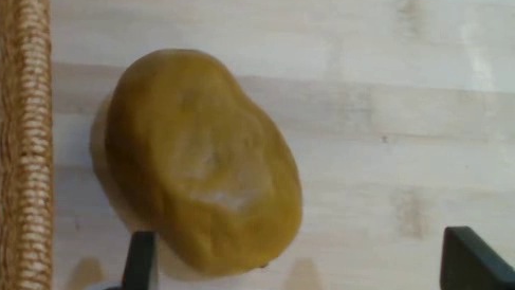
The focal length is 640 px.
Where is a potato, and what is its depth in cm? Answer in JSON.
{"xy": [203, 159], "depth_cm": 22.4}
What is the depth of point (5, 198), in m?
0.246
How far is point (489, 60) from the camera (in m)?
0.304
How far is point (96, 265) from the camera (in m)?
0.257
